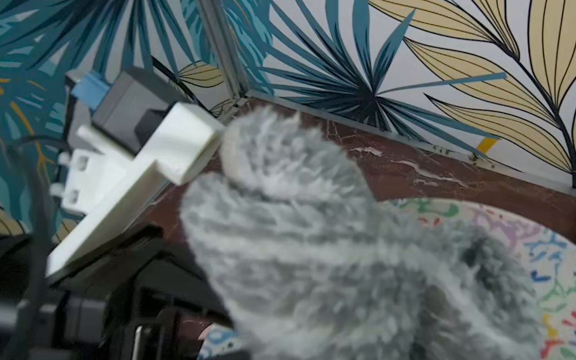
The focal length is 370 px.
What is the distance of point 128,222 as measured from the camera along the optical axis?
20.9 cm

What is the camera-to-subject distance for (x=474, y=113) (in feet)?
1.80

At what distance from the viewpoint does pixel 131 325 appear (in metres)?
0.18

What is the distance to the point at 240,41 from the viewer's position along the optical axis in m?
0.76

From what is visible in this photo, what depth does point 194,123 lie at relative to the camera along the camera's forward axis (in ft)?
0.58

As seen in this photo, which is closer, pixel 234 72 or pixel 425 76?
pixel 425 76

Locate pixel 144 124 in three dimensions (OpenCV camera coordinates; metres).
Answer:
(-0.060, -0.023, 0.179)

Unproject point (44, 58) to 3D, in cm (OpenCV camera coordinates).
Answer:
(-30.6, -14.6, 55.4)

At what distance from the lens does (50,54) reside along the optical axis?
0.56 metres

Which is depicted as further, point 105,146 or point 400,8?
point 400,8

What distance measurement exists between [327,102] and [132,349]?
1.975 ft

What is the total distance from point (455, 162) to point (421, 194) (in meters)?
0.09

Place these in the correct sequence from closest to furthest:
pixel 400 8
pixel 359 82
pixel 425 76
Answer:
pixel 400 8, pixel 425 76, pixel 359 82

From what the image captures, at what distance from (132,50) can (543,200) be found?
2.215 feet

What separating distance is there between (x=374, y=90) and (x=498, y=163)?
24.3cm

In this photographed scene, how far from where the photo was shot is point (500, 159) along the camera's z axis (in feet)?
1.88

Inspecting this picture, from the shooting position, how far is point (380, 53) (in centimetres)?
58.3
